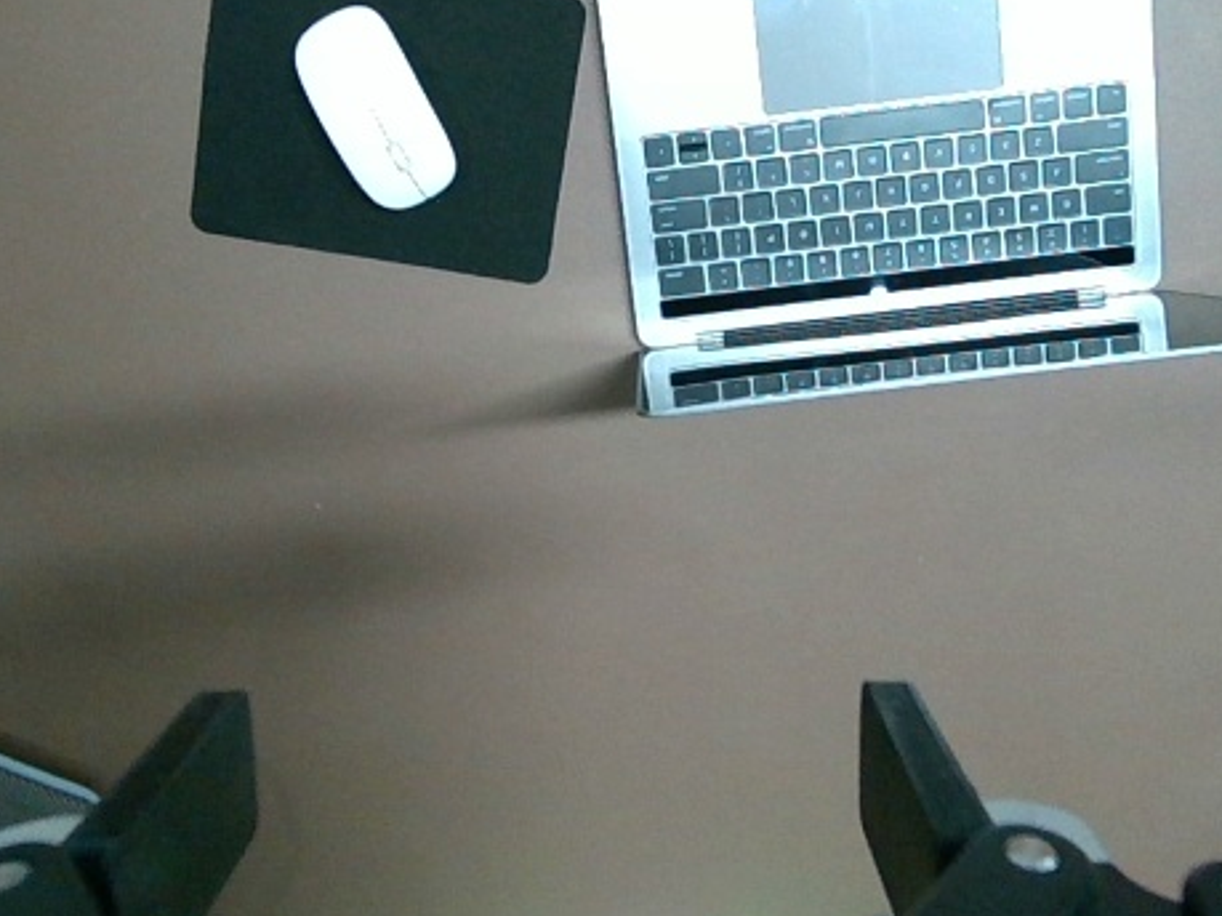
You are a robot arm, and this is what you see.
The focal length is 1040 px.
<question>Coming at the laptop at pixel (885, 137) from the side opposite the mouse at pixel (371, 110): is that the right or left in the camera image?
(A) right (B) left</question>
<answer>(A)</answer>
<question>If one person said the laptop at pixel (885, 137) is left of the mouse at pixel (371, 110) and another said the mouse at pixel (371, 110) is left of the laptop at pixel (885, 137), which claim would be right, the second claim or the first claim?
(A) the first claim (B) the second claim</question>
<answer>(B)</answer>
